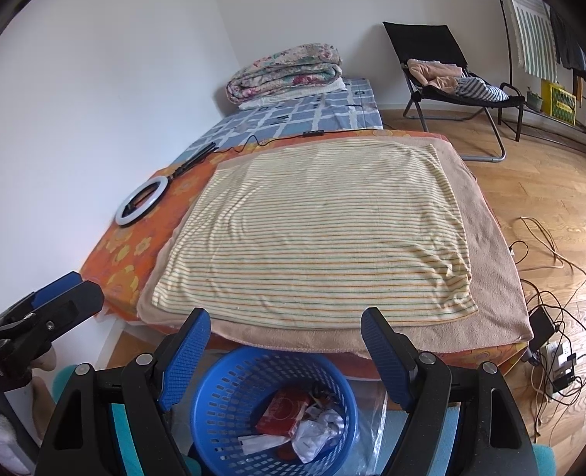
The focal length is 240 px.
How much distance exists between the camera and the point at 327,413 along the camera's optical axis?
0.37 meters

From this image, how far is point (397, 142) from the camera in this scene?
20.71 inches

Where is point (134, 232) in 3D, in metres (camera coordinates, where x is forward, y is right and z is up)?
(0.607, -0.479, 0.020)

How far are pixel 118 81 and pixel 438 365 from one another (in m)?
1.26

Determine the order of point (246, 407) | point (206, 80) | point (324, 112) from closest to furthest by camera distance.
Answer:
1. point (246, 407)
2. point (324, 112)
3. point (206, 80)

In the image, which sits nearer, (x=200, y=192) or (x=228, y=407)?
(x=228, y=407)

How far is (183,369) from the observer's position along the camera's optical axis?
8.0 centimetres

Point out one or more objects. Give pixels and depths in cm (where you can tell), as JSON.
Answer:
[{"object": "red packet", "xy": [285, 411], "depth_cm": 39.2}, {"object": "white scrap", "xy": [252, 442], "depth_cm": 31.2}, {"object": "power strip", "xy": [557, 361]}, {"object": "beige towel", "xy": [495, 269]}]

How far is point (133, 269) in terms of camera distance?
48.3cm

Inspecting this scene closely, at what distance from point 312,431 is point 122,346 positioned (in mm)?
799

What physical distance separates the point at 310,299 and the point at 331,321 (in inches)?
1.70

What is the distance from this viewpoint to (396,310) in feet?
0.87

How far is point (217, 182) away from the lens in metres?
0.61

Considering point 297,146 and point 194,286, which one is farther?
point 297,146

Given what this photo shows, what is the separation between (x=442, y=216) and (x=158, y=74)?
135.0cm

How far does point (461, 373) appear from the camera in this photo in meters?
0.06

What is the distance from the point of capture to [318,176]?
49.7cm

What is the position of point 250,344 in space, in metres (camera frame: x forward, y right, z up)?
(0.292, -0.057, -0.142)
